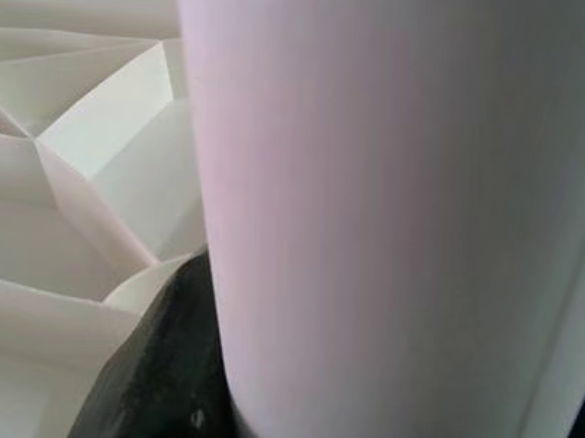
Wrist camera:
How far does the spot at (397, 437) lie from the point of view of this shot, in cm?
approx. 5.3cm

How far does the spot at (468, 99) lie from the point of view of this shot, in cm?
approx. 4.3cm

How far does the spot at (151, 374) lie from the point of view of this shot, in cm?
approx. 6.1cm

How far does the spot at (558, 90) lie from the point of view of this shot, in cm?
approx. 4.3cm

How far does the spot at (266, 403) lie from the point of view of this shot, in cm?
approx. 5.7cm

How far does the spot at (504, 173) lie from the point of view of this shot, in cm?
approx. 4.6cm

